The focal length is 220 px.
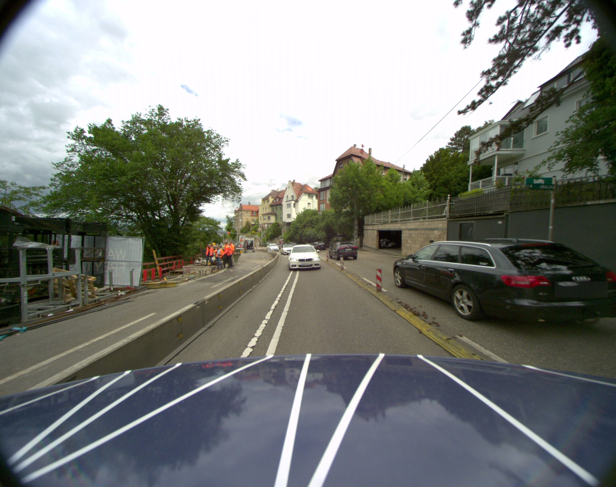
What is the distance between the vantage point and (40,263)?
20.0 ft

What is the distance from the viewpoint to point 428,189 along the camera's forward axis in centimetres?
3799

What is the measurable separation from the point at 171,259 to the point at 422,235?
2153 centimetres

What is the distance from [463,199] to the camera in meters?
11.3

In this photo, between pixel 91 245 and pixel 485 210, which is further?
pixel 485 210

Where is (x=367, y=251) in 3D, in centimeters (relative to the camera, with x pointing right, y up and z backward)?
(733, -65, -2704)

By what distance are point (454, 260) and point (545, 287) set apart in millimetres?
1774

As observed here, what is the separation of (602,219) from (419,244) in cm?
1020

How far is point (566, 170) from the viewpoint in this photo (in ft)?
18.6

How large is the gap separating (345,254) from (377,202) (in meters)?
16.0

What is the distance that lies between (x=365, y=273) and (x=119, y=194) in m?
16.3

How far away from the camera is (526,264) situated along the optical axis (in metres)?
3.01

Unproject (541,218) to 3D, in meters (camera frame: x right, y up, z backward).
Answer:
(6.79, 0.81, -6.31)

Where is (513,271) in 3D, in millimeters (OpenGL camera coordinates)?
(3253, -412, -3440)

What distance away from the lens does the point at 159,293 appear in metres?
8.01

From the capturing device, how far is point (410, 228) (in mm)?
16407

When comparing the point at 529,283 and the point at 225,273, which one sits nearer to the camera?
the point at 529,283

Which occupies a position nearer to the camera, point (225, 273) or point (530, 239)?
point (530, 239)

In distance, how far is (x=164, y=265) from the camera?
57.2 ft

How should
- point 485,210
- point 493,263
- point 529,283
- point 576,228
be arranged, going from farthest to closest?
point 485,210 > point 576,228 > point 493,263 > point 529,283

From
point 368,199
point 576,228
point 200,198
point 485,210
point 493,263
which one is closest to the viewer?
point 493,263

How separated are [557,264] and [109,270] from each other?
39.9 feet

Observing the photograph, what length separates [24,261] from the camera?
221 inches
